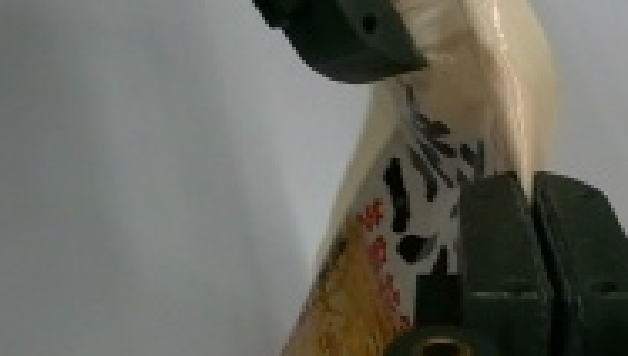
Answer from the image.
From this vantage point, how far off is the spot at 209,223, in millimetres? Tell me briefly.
Roughly 257 mm.
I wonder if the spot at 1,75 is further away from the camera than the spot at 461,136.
Yes.
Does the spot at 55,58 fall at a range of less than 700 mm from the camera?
Yes.
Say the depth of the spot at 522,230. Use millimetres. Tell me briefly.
Around 84 mm.
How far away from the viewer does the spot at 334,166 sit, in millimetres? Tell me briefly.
270 mm or so.
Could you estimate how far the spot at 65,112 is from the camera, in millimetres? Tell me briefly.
Around 278 mm.
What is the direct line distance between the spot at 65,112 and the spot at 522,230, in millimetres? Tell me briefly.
approx 225 mm
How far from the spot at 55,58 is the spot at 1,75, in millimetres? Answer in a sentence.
They're about 18 mm apart.
